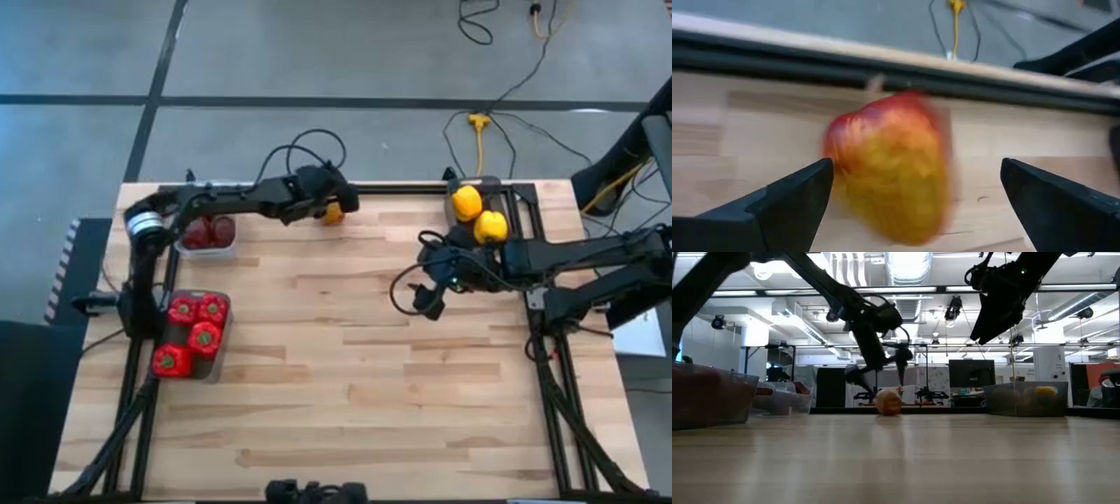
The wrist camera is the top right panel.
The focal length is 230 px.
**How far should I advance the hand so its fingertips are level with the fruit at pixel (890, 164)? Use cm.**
1.6 centimeters

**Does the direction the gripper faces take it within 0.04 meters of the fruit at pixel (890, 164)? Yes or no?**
Yes

